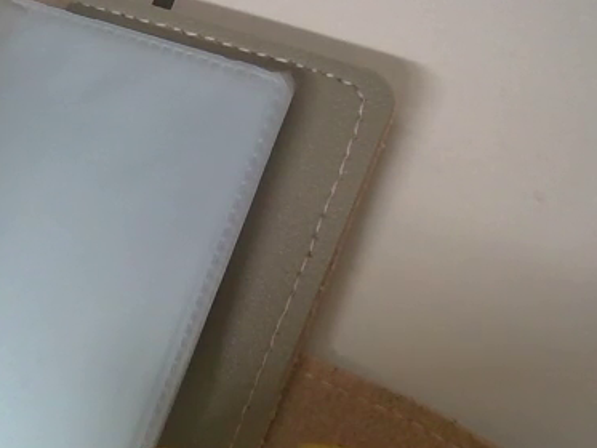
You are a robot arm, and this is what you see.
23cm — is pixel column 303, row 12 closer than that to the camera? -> Yes.
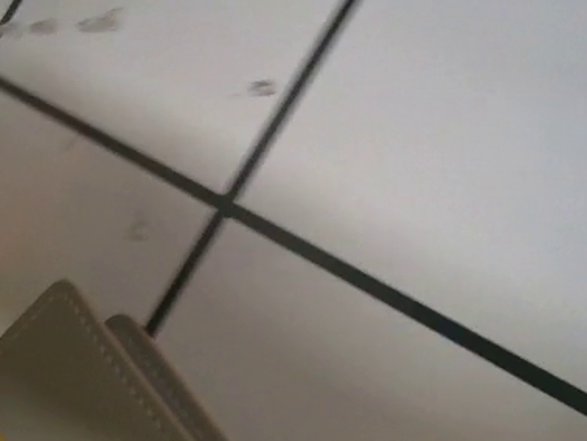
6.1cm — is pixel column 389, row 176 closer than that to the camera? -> No.
